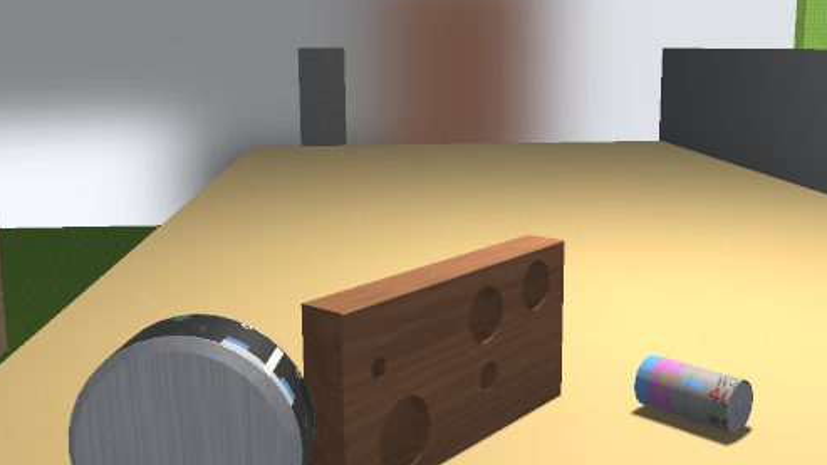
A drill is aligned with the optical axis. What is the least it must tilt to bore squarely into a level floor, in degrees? 78
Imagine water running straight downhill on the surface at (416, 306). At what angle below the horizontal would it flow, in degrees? 90
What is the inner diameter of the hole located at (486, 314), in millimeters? 27
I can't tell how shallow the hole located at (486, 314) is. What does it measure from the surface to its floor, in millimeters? 7
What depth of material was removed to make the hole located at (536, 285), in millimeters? 7
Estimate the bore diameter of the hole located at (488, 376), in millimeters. 14
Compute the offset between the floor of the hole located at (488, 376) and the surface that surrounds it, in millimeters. 7
